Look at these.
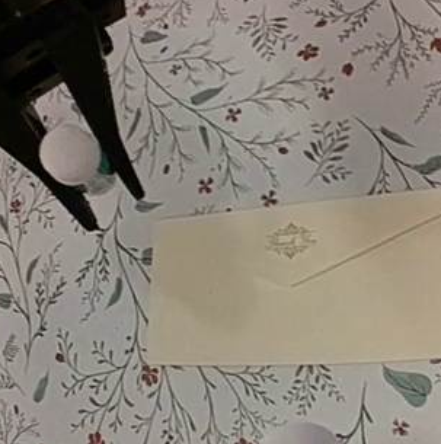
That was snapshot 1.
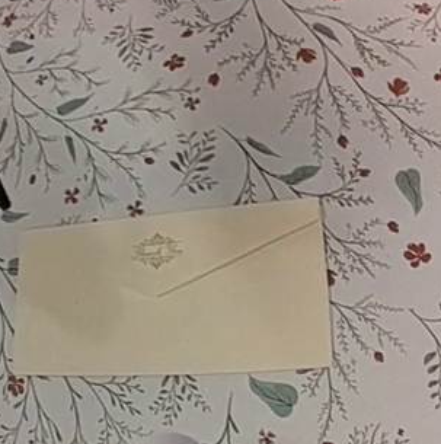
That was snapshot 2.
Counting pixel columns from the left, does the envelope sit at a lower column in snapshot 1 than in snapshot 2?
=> no
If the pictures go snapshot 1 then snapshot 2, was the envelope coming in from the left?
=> no
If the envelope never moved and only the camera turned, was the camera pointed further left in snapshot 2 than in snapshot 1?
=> no
